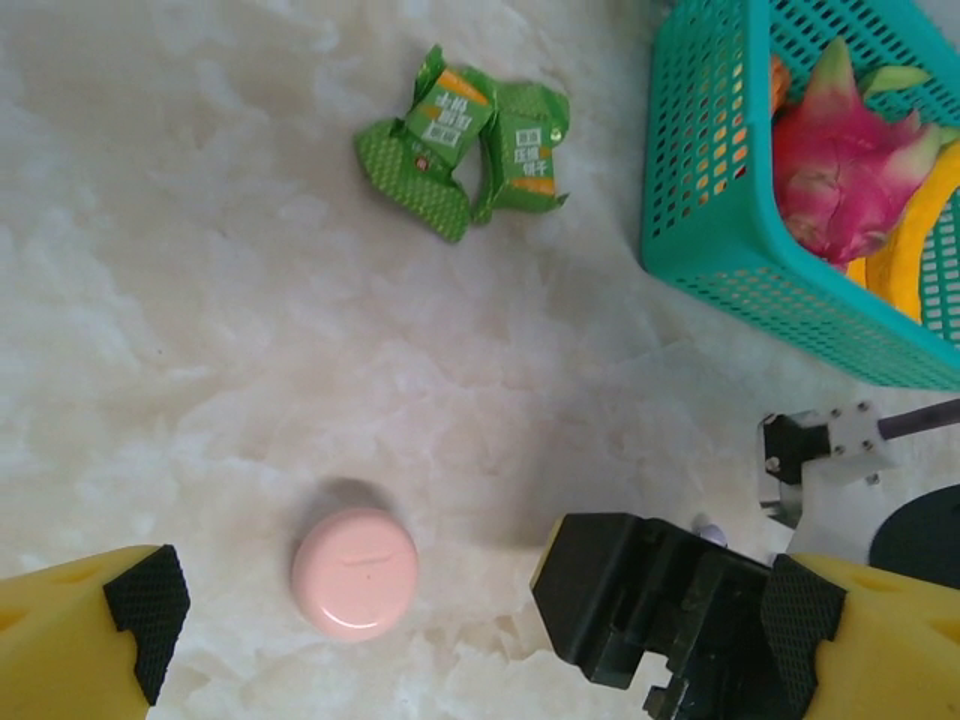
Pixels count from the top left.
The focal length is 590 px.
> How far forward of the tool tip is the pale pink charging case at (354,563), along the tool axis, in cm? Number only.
9.5
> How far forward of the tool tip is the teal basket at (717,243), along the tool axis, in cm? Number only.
23.0
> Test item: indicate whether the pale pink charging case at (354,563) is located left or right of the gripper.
left
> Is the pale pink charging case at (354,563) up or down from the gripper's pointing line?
down
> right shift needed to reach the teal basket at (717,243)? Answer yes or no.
yes
